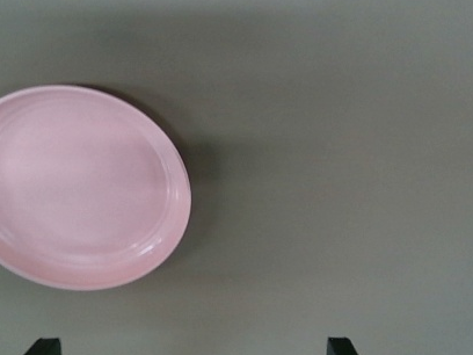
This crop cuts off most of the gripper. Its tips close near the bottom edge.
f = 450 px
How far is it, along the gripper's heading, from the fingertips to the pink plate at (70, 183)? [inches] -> 9.4 inches
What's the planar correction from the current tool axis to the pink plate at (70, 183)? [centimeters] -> 12.7 centimeters to the left, 3.6 centimeters up
